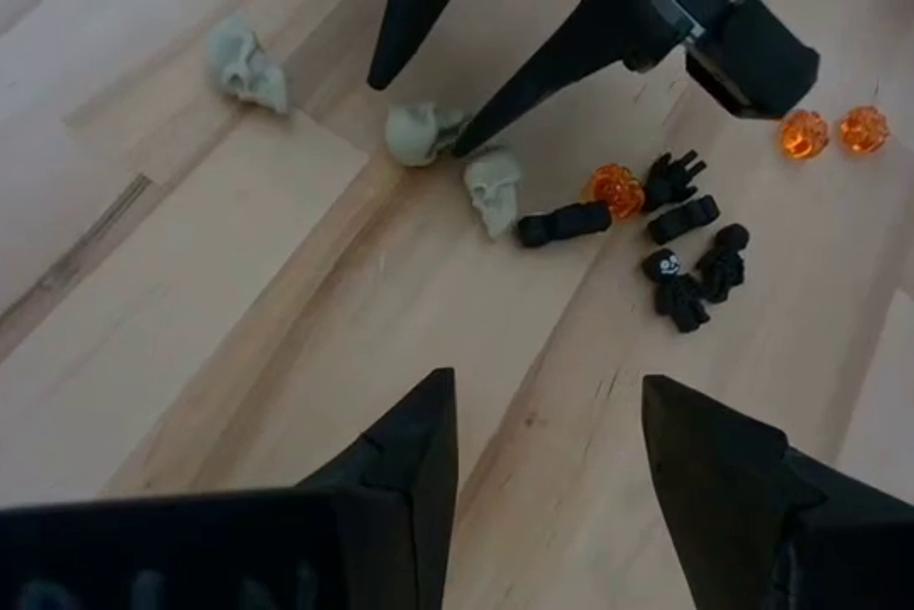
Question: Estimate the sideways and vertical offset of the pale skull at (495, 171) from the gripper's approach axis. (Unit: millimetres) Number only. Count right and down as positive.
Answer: (-23, -34)

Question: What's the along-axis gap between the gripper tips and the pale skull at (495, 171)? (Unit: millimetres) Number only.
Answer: 109

